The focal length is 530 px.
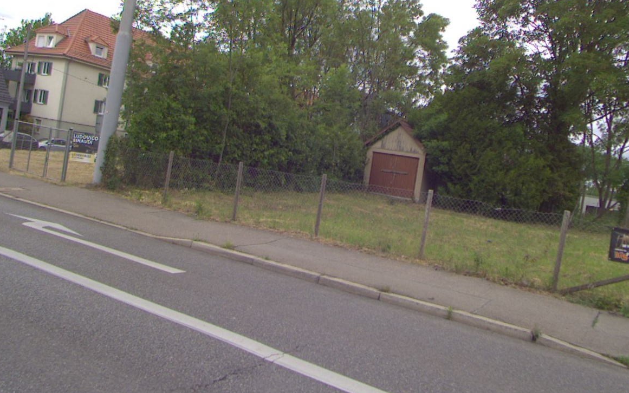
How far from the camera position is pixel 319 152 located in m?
22.3

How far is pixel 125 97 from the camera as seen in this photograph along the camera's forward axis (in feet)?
53.6

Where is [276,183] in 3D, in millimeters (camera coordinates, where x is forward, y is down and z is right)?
(20412, -466, -1468)

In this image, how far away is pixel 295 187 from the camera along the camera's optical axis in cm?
2108

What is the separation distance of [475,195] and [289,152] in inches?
373

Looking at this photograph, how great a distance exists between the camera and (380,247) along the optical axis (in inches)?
405

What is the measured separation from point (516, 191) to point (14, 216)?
68.7ft

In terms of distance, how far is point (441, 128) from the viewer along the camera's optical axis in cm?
2494

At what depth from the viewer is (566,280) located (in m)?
9.73

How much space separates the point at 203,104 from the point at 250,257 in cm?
905

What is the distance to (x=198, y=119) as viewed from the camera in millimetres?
17323

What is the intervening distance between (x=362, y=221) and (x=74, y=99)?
48113 millimetres

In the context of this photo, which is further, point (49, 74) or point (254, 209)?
point (49, 74)

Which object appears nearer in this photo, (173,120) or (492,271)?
(492,271)

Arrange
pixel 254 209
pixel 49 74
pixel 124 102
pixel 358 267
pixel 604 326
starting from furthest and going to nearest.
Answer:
pixel 49 74
pixel 124 102
pixel 254 209
pixel 358 267
pixel 604 326

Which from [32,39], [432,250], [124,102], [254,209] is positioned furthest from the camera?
[32,39]

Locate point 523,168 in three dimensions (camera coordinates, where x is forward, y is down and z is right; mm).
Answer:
(23468, -1203, 9187)

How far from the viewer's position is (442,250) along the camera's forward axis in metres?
11.6

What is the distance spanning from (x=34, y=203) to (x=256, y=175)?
331 inches

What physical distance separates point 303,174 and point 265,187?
2060mm

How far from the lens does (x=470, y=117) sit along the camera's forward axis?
24503mm

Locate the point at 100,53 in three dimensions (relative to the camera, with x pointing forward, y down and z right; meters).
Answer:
(57.23, -14.81, -23.06)

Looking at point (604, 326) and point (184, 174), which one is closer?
point (604, 326)
